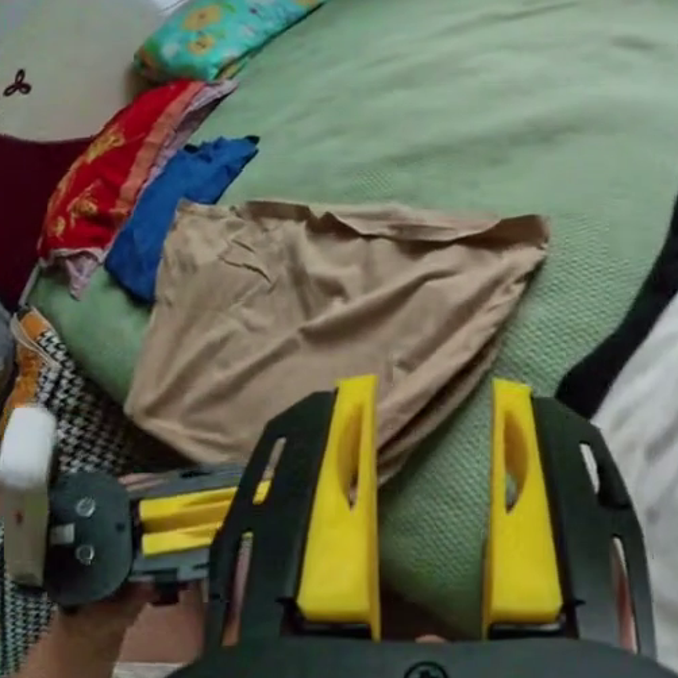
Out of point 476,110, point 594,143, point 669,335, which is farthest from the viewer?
point 476,110

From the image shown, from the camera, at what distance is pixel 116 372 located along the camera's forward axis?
2.172 feet

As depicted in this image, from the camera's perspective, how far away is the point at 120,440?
3.026 ft

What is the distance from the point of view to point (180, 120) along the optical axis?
0.875 meters

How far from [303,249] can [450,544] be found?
37.4 centimetres

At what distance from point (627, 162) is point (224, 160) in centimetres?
65.0

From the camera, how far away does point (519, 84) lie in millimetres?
474

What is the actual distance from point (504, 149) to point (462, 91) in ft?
0.576

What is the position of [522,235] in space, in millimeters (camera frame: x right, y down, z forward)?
(185, -114, 357)

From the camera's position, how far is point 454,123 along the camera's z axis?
0.482m

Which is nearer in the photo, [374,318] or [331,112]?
[374,318]

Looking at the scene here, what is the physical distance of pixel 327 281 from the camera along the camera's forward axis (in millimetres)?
440

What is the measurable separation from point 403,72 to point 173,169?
502mm

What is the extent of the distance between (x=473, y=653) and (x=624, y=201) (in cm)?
44.6

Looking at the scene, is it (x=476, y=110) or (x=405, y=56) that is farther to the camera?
(x=405, y=56)

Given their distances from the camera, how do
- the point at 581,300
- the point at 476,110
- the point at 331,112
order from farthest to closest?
1. the point at 331,112
2. the point at 476,110
3. the point at 581,300

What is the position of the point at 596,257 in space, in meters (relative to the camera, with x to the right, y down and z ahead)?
(0.246, -0.090, 0.309)

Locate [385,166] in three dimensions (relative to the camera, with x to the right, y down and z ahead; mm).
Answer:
(54, -238, 497)

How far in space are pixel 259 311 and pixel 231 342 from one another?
5.2cm

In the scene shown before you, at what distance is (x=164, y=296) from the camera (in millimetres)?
616

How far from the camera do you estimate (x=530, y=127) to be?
0.422 meters

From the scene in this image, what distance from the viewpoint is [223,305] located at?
511 millimetres

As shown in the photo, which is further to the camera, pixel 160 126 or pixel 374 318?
pixel 160 126
